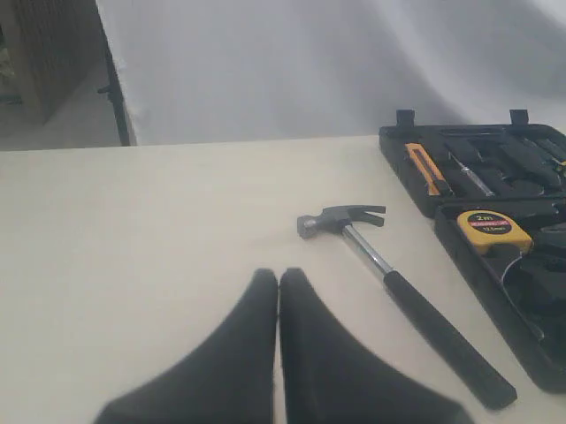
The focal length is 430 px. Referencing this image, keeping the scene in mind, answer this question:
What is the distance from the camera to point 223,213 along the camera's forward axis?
0.499 metres

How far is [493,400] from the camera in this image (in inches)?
11.48

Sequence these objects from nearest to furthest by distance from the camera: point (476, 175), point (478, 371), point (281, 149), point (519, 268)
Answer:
point (478, 371), point (519, 268), point (476, 175), point (281, 149)

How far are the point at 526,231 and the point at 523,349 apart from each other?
0.472 ft

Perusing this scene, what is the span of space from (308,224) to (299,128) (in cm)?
44.7

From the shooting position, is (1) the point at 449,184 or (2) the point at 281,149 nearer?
(1) the point at 449,184

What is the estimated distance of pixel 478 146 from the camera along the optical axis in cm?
61.3

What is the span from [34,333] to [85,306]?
0.136ft

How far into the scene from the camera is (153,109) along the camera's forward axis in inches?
33.68

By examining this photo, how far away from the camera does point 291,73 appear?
0.814m

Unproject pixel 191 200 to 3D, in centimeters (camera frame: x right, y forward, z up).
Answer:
(-10.8, 52.3, -0.9)

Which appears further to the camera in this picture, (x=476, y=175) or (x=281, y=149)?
(x=281, y=149)

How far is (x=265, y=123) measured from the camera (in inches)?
33.96

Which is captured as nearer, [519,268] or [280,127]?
[519,268]

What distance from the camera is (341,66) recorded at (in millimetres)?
804

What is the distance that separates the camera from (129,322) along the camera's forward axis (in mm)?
357

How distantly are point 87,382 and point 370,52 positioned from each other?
681 millimetres

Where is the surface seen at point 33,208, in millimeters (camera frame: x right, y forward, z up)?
(-285, 504, -19)

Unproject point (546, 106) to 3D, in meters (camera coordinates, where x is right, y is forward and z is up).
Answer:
(0.478, 0.795, 0.155)

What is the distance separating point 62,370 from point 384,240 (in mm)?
311

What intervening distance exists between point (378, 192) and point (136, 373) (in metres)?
0.353

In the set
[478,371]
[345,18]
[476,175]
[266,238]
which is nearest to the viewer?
[478,371]

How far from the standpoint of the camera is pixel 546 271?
36.4cm
